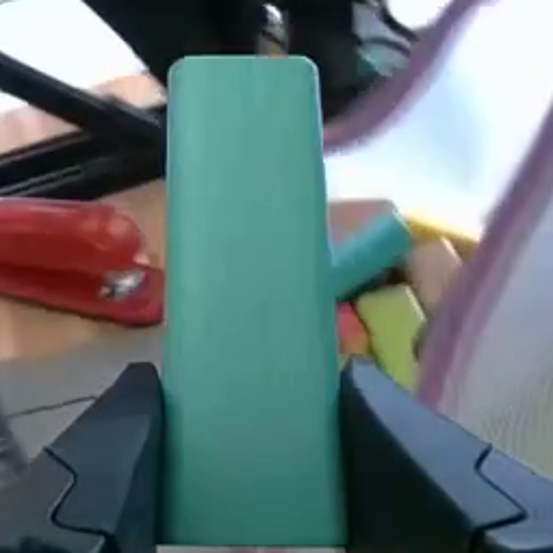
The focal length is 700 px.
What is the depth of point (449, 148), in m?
0.23
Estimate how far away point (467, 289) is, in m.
0.18
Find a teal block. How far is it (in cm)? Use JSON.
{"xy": [254, 469], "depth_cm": 9.3}
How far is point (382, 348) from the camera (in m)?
0.22
